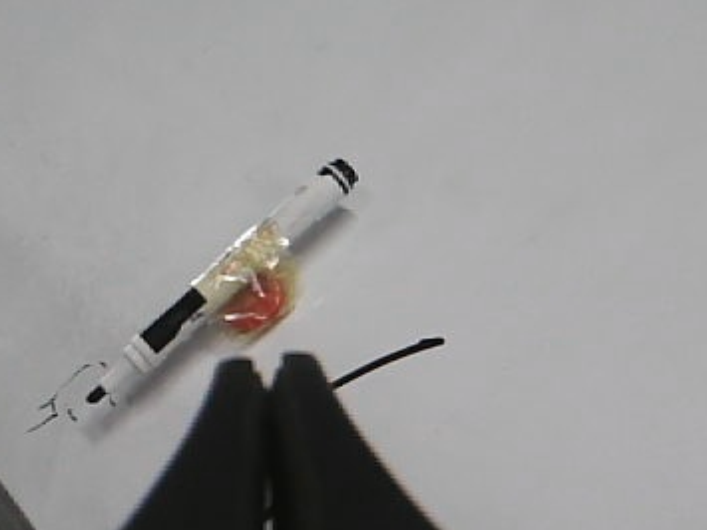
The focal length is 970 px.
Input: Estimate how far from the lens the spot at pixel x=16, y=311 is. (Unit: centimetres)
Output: Roughly 43.8 cm from the viewpoint.
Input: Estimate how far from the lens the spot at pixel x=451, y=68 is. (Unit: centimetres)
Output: Roughly 44.9 cm from the viewpoint.
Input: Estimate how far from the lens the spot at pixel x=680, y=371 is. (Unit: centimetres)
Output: Roughly 33.6 cm from the viewpoint.
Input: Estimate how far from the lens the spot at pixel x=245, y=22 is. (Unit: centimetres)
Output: Roughly 51.7 cm from the viewpoint.
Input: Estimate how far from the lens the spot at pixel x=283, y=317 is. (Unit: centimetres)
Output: Roughly 39.5 cm from the viewpoint.
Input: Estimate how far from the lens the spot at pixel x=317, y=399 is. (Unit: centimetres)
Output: Roughly 10.2 cm from the viewpoint.
